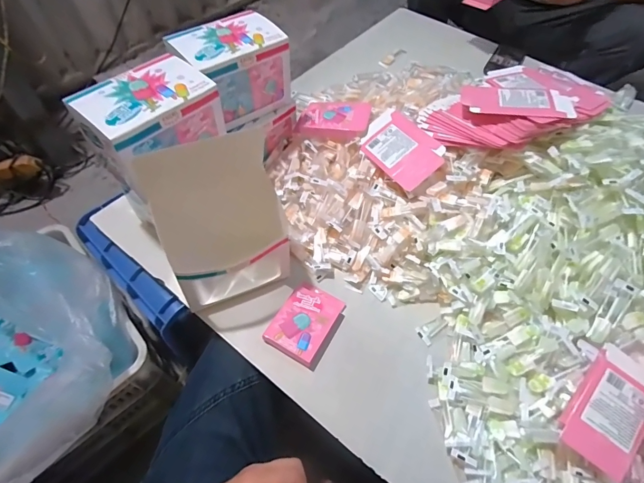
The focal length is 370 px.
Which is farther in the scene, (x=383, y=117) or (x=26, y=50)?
(x=26, y=50)

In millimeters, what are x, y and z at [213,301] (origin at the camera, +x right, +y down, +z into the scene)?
(-174, 96, 592)

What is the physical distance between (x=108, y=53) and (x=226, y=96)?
1054 millimetres

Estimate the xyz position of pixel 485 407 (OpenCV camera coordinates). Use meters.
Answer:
(0.224, 0.228, 0.507)

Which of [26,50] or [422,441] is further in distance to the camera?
[26,50]

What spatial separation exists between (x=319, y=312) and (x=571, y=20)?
1.240 metres

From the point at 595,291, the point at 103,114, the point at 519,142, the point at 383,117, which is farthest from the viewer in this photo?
the point at 383,117

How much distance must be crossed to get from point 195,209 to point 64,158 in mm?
1010

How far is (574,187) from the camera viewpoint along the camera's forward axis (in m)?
0.572

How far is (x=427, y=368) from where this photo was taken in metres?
0.537

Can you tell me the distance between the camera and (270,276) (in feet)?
2.061

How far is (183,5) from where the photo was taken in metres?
1.516

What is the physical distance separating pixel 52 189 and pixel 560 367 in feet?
4.798

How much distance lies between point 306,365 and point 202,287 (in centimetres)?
20.7

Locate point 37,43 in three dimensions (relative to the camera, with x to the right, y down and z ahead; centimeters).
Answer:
(-78.9, -55.0, 102.6)

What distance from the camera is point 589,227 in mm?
560

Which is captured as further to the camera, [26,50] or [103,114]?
[26,50]

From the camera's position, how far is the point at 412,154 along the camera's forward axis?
0.640 metres

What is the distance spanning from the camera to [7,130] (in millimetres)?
1090

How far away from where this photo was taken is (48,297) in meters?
0.579

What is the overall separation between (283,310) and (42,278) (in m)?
0.418

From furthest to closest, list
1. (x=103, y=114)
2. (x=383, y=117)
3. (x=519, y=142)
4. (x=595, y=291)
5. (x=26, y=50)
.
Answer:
(x=26, y=50)
(x=383, y=117)
(x=519, y=142)
(x=595, y=291)
(x=103, y=114)

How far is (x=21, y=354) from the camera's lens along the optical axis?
27.46 inches
